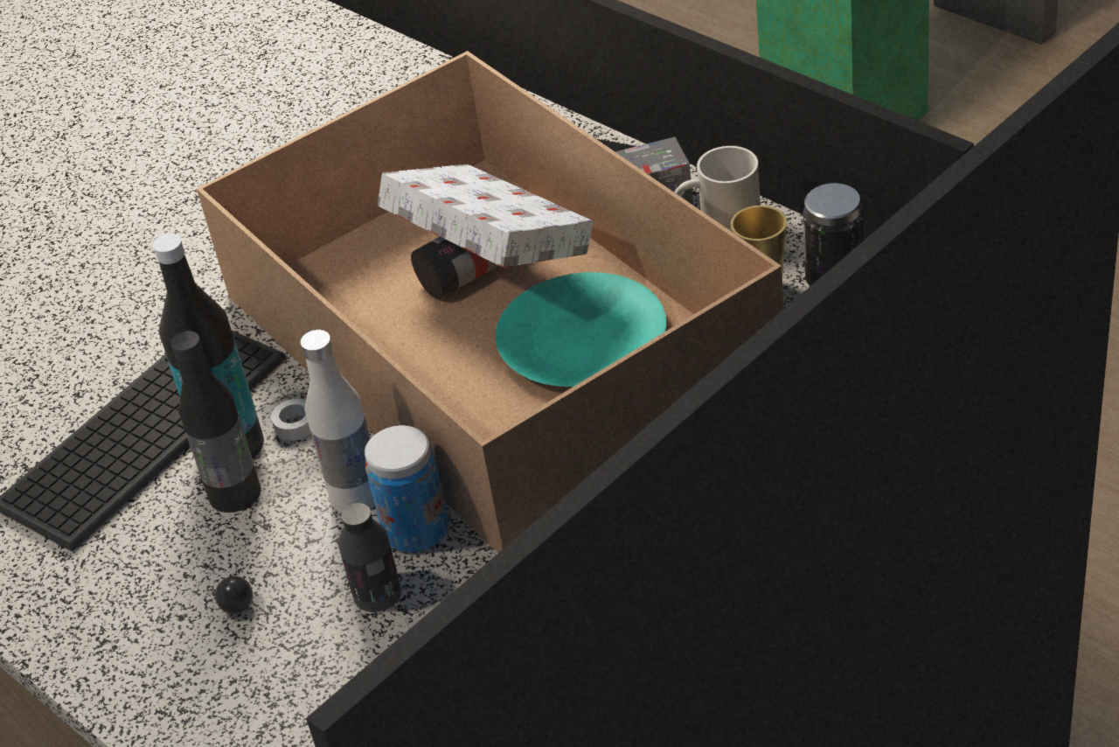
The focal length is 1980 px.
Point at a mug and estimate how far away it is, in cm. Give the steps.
Pixel: (726, 183)
Endpoints: (698, 162), (760, 204)
Apparent size = sqrt((760 - 698)^2 + (204 - 162)^2) = 75 px
Actual size ≈ 9.4 cm
Distance = focal length * actual size / apparent size = 1980 * 9.4 / 75 = 248.2 cm
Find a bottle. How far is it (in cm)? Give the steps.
Pixel: (336, 425)
Endpoints: (309, 428), (364, 413)
Apparent size = sqrt((364 - 309)^2 + (428 - 413)^2) = 57 px
Actual size ≈ 6.0 cm
Distance = focal length * actual size / apparent size = 1980 * 6.0 / 57 = 208.4 cm
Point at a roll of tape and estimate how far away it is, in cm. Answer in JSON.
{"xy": [288, 413], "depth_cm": 230.1}
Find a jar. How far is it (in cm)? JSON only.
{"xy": [830, 227], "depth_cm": 228.2}
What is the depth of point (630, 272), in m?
2.42
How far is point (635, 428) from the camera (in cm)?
212.8
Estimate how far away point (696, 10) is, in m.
4.44
